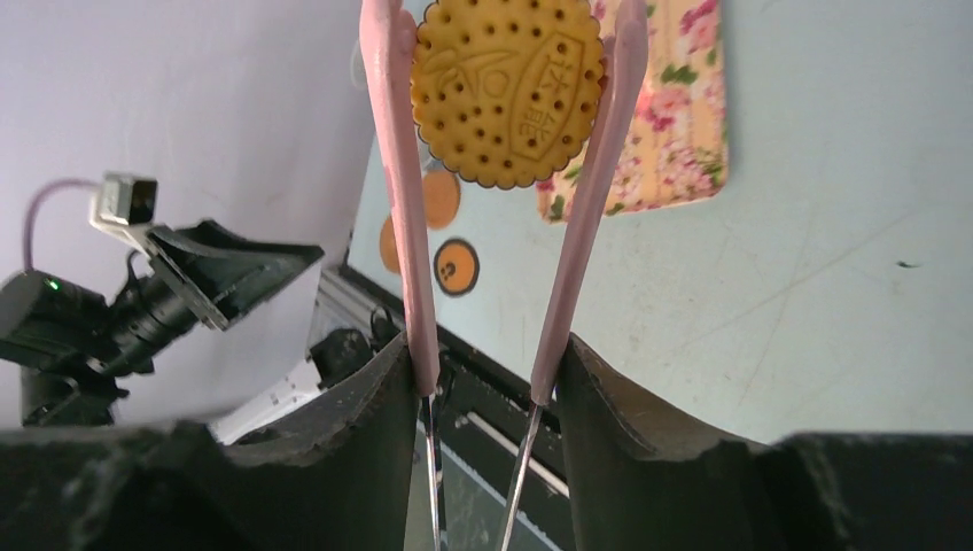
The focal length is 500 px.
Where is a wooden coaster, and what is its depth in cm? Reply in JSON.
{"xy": [441, 186], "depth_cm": 71.4}
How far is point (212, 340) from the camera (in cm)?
86.1
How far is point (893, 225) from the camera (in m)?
0.368
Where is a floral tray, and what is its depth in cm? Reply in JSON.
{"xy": [670, 171], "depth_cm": 48.4}
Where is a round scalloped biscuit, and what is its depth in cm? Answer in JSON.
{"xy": [508, 69], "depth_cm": 10.6}
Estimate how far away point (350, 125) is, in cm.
89.0
